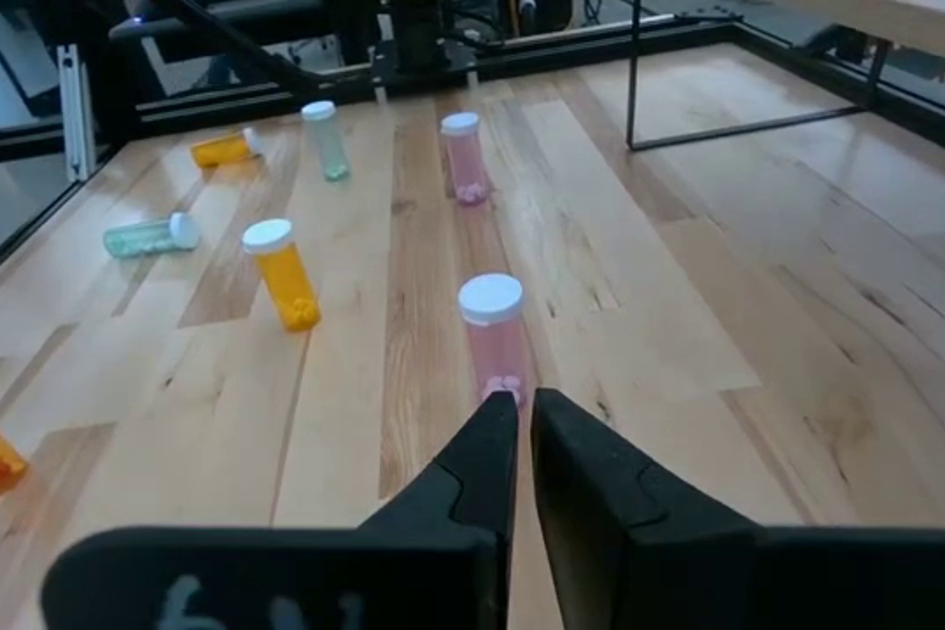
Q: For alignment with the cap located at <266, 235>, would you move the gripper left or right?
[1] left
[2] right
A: [1]
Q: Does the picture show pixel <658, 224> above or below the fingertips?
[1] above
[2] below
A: [1]
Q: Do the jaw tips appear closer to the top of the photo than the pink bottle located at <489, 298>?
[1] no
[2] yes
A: [1]
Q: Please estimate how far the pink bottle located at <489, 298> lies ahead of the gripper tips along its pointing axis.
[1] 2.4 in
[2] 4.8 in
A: [2]
